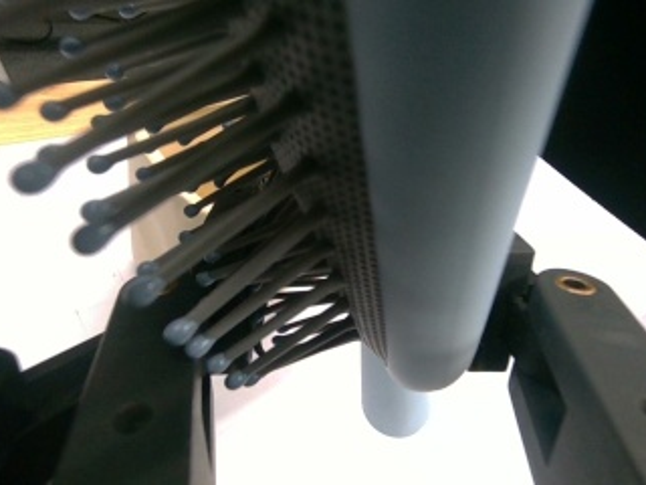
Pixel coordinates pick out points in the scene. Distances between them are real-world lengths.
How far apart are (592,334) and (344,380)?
0.21 meters

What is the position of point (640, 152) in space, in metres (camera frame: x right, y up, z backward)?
(0.689, 0.195, -0.945)

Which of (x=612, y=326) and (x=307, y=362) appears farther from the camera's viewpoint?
(x=307, y=362)

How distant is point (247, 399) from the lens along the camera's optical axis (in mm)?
242

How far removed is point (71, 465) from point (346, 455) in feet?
0.71

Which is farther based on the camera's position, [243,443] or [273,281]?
[243,443]

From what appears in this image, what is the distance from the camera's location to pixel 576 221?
47.5 cm

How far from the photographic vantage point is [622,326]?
0.07 meters

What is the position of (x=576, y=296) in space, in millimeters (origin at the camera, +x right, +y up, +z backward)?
(44, -9, -75)

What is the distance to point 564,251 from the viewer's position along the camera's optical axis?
43.0cm

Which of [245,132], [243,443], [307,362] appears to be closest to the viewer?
[245,132]

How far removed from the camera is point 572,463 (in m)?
0.06

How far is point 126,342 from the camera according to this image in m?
0.07

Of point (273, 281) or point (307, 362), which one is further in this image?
point (307, 362)

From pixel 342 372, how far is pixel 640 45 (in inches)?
42.55

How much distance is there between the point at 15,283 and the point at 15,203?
64 mm

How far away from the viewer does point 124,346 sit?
66 mm

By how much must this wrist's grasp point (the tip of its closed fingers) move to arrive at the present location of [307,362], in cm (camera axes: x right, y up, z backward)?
(-1.4, -7.8, -16.0)

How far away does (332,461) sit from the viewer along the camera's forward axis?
234 millimetres

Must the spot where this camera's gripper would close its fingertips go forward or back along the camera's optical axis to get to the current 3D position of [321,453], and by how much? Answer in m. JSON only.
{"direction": "forward", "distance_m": 0.128}

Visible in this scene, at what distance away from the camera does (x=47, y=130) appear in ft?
1.09

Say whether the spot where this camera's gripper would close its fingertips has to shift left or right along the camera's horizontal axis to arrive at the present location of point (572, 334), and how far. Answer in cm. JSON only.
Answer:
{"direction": "right", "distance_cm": 3.4}

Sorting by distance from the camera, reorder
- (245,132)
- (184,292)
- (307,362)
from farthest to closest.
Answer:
(307,362)
(184,292)
(245,132)

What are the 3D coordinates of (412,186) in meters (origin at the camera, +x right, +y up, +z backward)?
(0.010, 0.006, -0.051)

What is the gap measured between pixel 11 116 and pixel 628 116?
112.9 centimetres

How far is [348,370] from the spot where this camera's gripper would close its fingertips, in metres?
0.18
